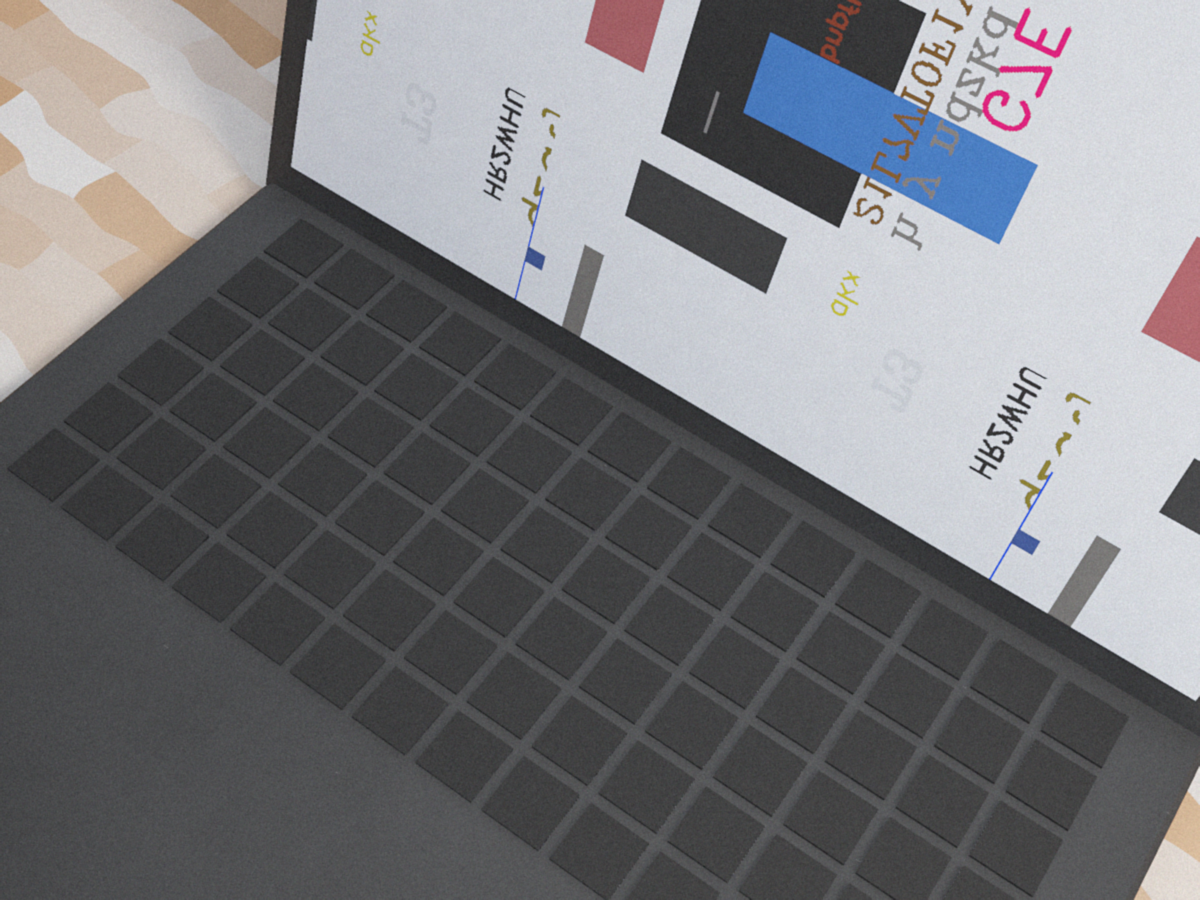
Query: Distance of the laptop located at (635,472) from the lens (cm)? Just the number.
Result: 39.0
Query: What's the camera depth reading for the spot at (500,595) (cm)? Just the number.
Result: 36.6
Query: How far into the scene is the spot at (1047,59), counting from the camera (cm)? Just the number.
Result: 30.5
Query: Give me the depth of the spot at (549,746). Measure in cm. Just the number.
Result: 34.4
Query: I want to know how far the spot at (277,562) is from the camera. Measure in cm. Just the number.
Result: 36.7
